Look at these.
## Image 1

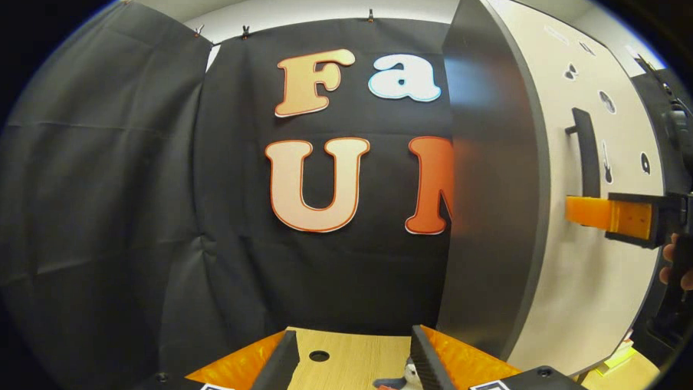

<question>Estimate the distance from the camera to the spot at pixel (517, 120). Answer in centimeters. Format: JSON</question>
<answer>{"result_cm": 24.5}</answer>
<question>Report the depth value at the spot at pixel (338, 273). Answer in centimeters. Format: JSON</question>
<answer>{"result_cm": 72.1}</answer>
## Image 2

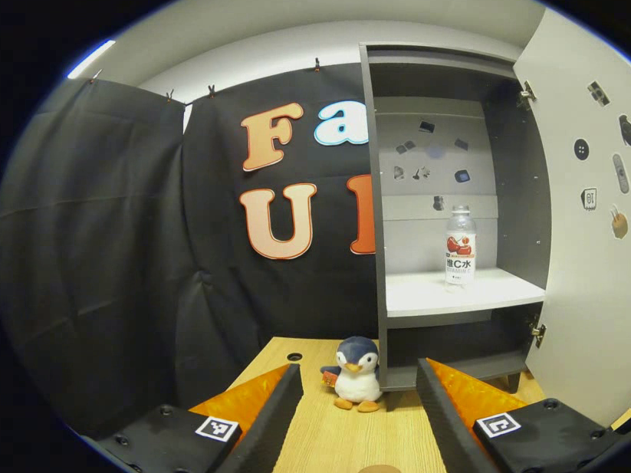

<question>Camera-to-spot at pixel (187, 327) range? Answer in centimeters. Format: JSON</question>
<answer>{"result_cm": 88.7}</answer>
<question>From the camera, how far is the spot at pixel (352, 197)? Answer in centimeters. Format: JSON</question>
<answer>{"result_cm": 87.2}</answer>
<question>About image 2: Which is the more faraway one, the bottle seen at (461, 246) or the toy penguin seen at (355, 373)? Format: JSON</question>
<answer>{"result": "toy penguin"}</answer>
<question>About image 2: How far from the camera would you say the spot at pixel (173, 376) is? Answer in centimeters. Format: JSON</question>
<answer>{"result_cm": 74.6}</answer>
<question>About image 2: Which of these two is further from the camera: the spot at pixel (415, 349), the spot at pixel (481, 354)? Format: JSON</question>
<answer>{"result": "spot at pixel (415, 349)"}</answer>
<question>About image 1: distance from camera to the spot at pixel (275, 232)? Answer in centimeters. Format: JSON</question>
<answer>{"result_cm": 78.1}</answer>
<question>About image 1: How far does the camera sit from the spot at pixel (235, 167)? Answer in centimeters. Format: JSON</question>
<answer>{"result_cm": 79.1}</answer>
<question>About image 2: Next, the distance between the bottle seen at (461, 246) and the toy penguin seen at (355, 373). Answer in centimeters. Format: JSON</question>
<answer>{"result_cm": 40.8}</answer>
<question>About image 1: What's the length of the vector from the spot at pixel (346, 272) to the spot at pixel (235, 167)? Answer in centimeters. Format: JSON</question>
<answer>{"result_cm": 53.9}</answer>
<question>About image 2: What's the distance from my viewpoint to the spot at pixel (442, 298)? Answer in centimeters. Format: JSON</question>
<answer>{"result_cm": 42.1}</answer>
